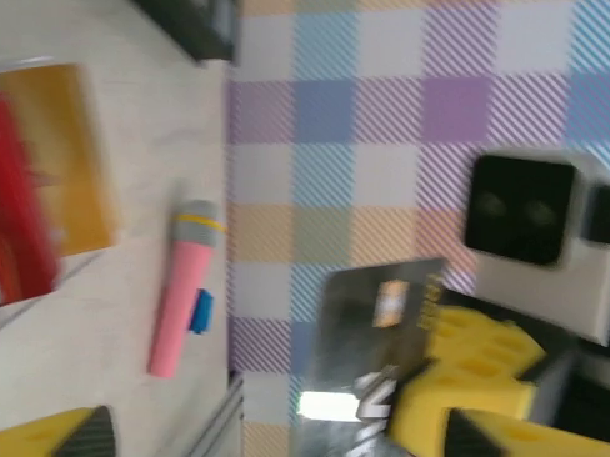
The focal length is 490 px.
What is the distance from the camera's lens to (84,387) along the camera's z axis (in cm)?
35.1

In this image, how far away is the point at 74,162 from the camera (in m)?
0.218

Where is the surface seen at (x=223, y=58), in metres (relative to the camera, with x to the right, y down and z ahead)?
(-0.090, -0.186, 0.537)

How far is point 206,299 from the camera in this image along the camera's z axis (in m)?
0.509

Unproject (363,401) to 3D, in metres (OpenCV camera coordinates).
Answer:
(0.014, 0.041, 0.116)

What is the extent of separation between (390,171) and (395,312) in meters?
0.602

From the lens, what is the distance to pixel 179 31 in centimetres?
46.6

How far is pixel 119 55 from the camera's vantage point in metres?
0.388

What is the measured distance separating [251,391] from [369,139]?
43.0 centimetres

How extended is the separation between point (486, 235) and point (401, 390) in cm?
9.2

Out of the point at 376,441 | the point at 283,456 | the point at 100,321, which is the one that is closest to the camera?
the point at 376,441

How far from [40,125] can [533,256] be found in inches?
8.15

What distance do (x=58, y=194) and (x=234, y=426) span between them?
23.60 inches

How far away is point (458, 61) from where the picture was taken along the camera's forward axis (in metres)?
0.670

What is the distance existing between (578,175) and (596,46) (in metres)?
0.579

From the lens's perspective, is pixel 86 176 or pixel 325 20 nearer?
pixel 86 176

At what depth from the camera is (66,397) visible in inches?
13.04

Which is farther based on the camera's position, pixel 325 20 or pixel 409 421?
pixel 325 20

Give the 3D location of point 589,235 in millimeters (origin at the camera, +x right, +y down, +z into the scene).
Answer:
(101, 3, 180)

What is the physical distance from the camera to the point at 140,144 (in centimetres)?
42.4

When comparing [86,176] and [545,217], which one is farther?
[86,176]

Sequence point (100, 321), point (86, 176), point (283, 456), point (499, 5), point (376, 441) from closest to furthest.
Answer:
point (376, 441) < point (86, 176) < point (100, 321) < point (499, 5) < point (283, 456)

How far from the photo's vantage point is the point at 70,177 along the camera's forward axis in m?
0.219
